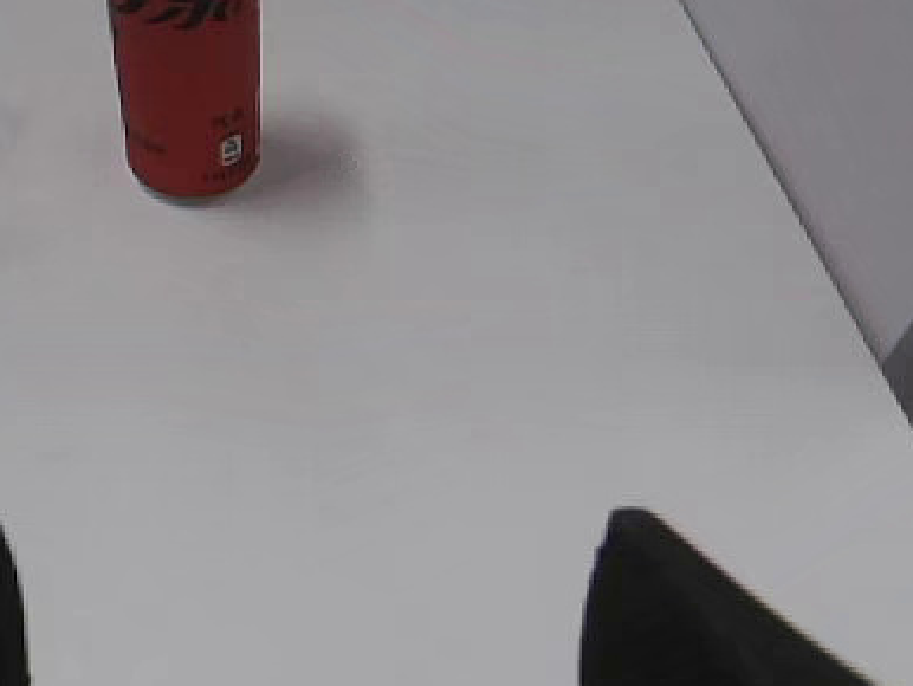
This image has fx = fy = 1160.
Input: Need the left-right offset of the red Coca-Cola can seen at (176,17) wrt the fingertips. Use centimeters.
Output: left by 4.2
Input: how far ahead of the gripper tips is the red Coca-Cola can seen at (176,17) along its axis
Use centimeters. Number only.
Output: 32.5
